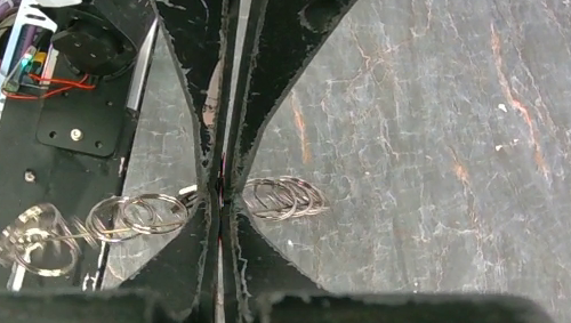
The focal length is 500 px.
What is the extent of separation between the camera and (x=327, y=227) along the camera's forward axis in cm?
47.9

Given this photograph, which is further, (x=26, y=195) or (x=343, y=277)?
(x=343, y=277)

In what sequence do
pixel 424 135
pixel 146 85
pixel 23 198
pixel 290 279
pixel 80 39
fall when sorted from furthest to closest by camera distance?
pixel 424 135 → pixel 146 85 → pixel 23 198 → pixel 80 39 → pixel 290 279

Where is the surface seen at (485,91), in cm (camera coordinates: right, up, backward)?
(21.7, 7.7, -56.6)

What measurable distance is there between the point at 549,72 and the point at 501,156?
12.8 cm

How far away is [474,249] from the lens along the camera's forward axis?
0.521 metres

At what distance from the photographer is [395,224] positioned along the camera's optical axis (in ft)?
1.643

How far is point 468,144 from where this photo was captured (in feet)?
1.788

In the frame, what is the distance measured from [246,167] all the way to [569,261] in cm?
52.1

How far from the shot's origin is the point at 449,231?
20.34 inches

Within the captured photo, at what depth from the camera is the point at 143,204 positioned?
16.84 inches

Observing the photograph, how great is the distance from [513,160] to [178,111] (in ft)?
1.178

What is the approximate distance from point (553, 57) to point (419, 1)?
0.569 feet

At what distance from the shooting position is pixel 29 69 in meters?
0.415

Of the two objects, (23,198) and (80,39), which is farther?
(23,198)

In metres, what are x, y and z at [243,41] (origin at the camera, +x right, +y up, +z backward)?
(-0.009, 0.026, -0.107)

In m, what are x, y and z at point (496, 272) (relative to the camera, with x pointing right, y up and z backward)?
(0.208, -0.110, -0.523)

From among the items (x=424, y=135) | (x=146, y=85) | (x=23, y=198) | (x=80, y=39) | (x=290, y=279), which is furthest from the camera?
(x=424, y=135)

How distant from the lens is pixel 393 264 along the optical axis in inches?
19.35

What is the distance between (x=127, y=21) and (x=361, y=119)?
0.268 metres

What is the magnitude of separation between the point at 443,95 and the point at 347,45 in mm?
117

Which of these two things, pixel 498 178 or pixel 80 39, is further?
pixel 498 178

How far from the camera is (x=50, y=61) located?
1.403ft
